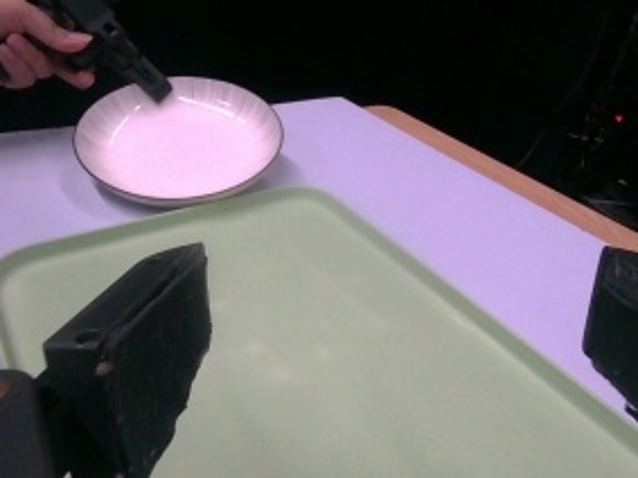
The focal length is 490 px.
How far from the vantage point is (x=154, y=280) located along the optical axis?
0.080m

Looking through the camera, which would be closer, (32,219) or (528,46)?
(32,219)

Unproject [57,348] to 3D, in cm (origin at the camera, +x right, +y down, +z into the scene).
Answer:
(-3.3, 1.4, 6.4)

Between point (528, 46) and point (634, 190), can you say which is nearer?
point (528, 46)

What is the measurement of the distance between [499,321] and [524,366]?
1.31 inches

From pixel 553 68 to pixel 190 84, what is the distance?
1.269m

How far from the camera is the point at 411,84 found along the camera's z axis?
48.94 inches

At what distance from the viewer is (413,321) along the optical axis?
0.331 m

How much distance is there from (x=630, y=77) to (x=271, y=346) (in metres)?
2.135

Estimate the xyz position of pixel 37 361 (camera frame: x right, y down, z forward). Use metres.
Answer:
(-0.154, 0.068, 0.276)

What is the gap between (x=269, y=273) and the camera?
359mm

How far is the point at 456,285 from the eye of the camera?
1.227ft

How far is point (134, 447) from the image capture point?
2.72 inches

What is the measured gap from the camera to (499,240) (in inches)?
17.15

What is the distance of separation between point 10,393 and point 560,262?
43.2 centimetres

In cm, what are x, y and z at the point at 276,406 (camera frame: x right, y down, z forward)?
(-2.3, 9.1, 26.5)

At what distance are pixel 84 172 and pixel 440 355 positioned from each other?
0.361 metres

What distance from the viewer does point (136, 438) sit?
0.228 ft

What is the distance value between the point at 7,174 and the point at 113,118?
0.339 ft

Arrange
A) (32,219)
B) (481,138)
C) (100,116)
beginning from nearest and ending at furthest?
1. (32,219)
2. (100,116)
3. (481,138)

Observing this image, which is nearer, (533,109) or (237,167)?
(237,167)

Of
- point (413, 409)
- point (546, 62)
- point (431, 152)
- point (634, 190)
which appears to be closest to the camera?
point (413, 409)

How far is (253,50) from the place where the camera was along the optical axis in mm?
843
